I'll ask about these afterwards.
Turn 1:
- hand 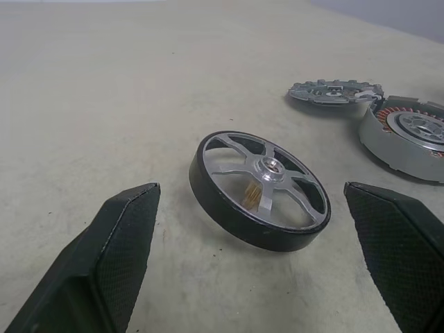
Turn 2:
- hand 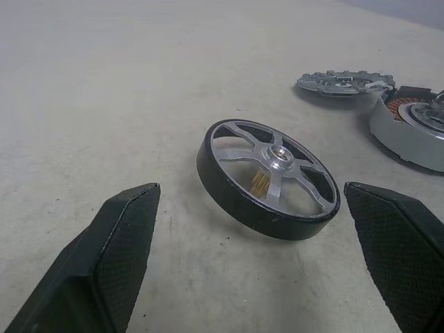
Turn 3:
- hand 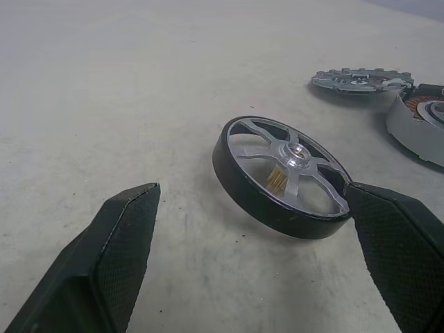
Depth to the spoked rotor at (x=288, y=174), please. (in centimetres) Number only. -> 12.8
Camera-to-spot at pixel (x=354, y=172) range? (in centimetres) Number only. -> 16.8
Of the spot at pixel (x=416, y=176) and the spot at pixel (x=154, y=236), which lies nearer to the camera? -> spot at pixel (x=154, y=236)
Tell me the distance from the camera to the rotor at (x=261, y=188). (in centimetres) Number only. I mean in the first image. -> 12.8
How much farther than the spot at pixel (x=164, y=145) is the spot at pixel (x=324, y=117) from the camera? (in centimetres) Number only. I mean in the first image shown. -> 5.5
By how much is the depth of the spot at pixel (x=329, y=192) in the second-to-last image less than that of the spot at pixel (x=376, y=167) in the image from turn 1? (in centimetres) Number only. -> 5.6
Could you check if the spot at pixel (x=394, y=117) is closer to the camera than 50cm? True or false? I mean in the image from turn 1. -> true
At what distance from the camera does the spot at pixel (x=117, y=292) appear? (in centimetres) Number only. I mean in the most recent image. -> 6.5
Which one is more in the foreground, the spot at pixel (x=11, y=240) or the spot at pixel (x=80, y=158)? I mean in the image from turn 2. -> spot at pixel (x=11, y=240)
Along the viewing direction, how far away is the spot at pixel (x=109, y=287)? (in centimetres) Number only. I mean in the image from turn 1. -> 6.2
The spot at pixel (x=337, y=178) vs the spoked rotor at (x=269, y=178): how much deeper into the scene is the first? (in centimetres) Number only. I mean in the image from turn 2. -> 3.7
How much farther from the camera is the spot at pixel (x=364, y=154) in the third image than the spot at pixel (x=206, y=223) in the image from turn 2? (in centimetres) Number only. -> 5.1
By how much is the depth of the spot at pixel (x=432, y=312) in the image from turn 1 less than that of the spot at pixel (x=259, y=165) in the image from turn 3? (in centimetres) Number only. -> 9.1
